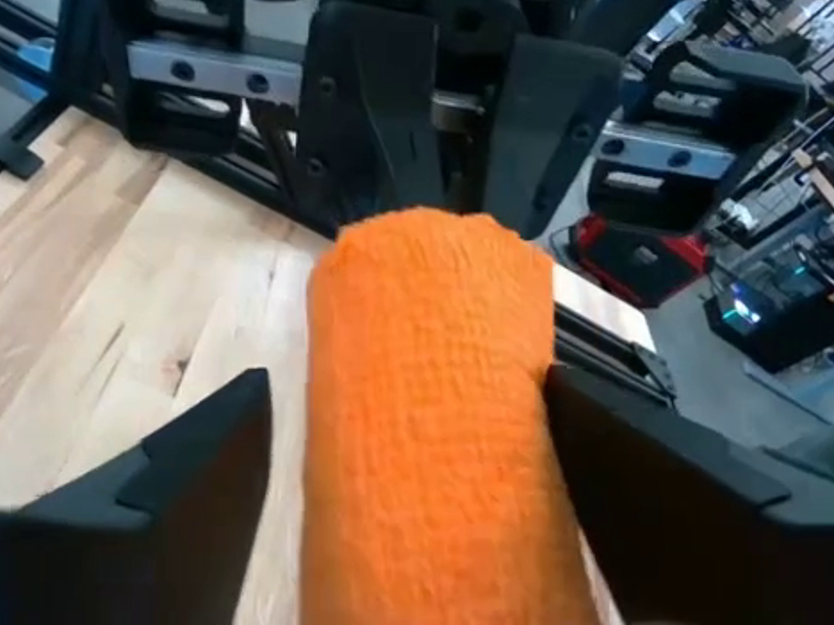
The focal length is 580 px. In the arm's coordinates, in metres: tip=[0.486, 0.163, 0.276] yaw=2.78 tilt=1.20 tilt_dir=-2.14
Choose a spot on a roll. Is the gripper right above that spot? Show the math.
Roll: pixel (433, 394)
Where the gripper would land: (406, 398)
Gap right in the image ~ -0.005 m (measured parallel to the ground, though from here the point appears right of the landing spot)
Gap up in the image ~ -0.010 m
Image right, in the arm's axes = (cos(yaw), sin(yaw)) = (cos(2.78), sin(2.78)) = (-0.935, 0.354)
Image up, in the arm's axes = (-sin(yaw), cos(yaw)) = (-0.354, -0.935)
Move = gap right * image right + gap up * image up = -0.005 * (-0.935, 0.354) + (-0.010) * (-0.354, -0.935) = (0.008, 0.008) m
Target = tip + move = (0.486, 0.163) + (0.008, 0.008) = (0.494, 0.171) m
Distance to move = sqrt(0.008**2 + 0.008**2) = 0.011 m
Lined up (within 0.02 m)? 0.011 < 0.02, so yes
